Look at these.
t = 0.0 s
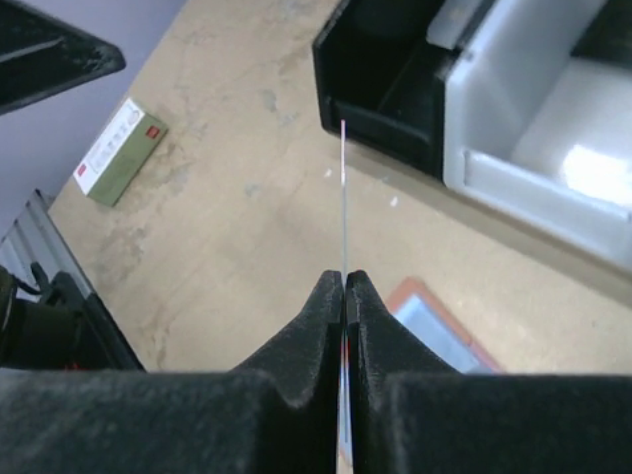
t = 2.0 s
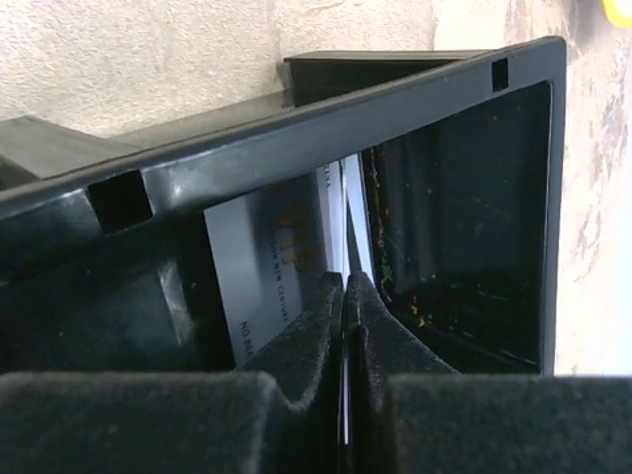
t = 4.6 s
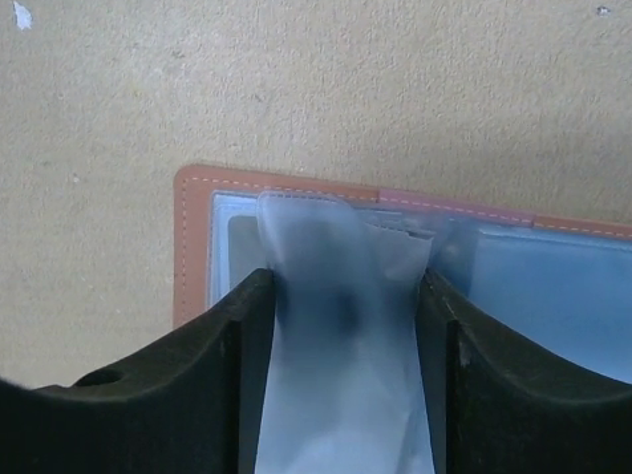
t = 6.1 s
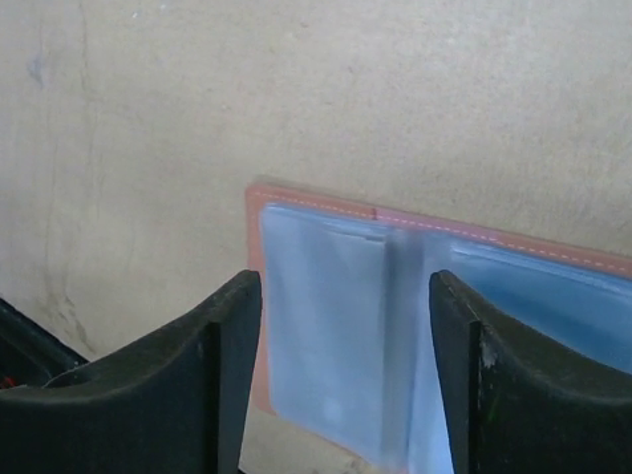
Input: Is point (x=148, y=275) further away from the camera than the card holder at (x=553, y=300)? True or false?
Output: true
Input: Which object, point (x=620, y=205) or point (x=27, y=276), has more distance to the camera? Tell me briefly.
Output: Point (x=27, y=276) is further.
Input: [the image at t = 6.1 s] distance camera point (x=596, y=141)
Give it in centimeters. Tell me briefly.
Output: Roughly 13.2 cm from the viewpoint.
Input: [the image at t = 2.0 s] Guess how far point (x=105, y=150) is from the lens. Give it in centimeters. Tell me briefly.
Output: Depth: 8.3 cm.
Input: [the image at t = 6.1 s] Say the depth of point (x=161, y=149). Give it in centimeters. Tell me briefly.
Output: 24.3 cm, roughly.
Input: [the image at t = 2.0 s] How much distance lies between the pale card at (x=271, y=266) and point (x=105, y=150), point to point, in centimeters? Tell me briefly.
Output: They're about 9.7 cm apart.
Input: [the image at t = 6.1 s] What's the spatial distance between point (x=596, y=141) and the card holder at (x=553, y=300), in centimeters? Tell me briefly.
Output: Around 4.6 cm.
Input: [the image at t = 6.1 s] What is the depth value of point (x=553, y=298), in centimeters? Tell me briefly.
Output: About 14.7 cm.
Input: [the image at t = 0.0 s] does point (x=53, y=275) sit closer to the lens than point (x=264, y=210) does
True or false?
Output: false
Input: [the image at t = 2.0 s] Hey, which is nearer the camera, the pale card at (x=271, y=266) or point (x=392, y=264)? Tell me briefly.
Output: The pale card at (x=271, y=266) is the nearer one.
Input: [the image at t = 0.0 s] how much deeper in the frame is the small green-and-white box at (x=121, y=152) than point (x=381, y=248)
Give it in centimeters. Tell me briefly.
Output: The small green-and-white box at (x=121, y=152) is farther by 22.0 cm.
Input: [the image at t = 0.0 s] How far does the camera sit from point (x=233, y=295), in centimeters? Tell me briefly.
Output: That's 42.6 cm.
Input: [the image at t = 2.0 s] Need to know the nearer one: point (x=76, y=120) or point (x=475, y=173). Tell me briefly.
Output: Point (x=76, y=120) is closer to the camera.
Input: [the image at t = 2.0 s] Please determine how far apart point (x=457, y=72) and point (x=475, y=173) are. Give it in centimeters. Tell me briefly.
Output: Somewhere around 6.2 cm.
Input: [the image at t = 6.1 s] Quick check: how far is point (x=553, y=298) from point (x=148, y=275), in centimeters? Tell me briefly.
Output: Around 20.4 cm.
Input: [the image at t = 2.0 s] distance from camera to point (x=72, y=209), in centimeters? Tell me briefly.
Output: About 6.5 cm from the camera.
